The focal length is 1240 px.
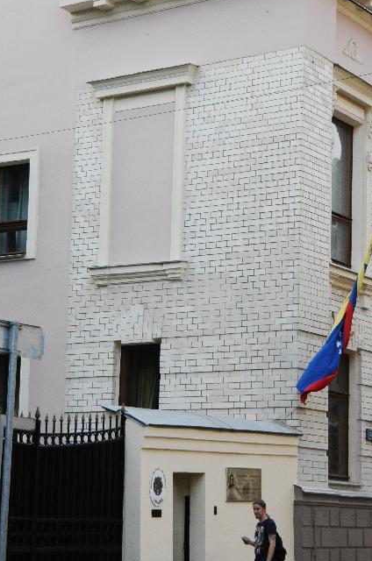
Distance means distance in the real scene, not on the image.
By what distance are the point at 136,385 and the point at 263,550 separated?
6260 mm

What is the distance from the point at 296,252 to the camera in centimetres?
2050

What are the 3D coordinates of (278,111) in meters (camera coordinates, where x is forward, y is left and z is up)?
(21.02, -1.57, 2.86)

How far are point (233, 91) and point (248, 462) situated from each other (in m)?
6.60

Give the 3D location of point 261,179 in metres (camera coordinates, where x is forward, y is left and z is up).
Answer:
(20.99, -1.27, 1.71)

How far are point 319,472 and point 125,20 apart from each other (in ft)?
29.4

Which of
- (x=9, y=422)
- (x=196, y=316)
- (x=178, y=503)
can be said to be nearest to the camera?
(x=9, y=422)

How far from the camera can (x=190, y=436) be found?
1756cm

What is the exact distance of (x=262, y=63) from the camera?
2130 cm

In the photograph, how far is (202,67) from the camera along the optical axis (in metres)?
21.9

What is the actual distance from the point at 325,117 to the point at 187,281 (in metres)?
3.69

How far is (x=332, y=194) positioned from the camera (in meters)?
22.5

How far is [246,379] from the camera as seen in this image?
20.5 metres

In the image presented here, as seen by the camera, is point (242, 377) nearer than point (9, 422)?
No

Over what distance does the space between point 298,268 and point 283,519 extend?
13.4ft

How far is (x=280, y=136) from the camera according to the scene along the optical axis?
21.0 metres

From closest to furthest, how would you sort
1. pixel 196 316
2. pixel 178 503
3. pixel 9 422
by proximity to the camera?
pixel 9 422
pixel 178 503
pixel 196 316

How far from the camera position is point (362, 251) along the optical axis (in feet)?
74.3

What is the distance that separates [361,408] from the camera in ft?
72.8

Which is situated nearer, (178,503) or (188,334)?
(178,503)

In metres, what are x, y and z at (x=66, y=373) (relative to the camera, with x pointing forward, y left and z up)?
(22.27, 2.16, -1.68)

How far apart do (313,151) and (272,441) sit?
509cm

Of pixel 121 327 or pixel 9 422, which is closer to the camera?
pixel 9 422
